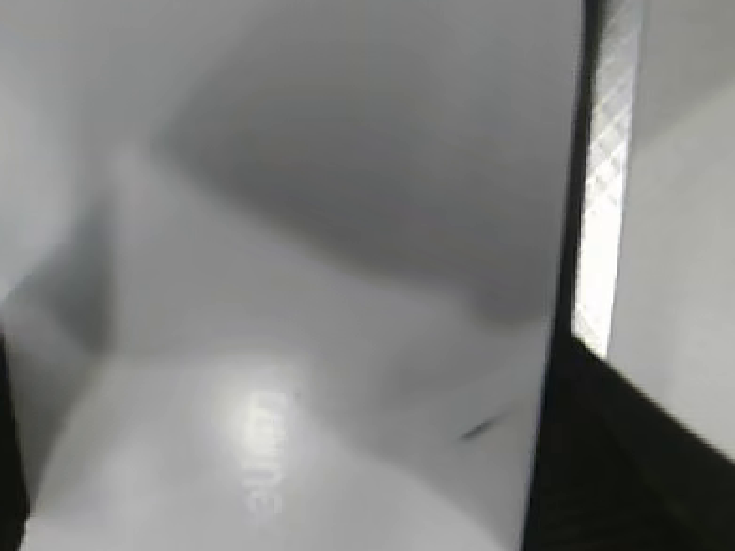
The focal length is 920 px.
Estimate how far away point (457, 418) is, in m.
0.102
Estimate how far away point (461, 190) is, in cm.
9.3
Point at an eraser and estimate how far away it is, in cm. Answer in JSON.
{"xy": [282, 271], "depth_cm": 9.7}
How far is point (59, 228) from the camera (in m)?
0.099
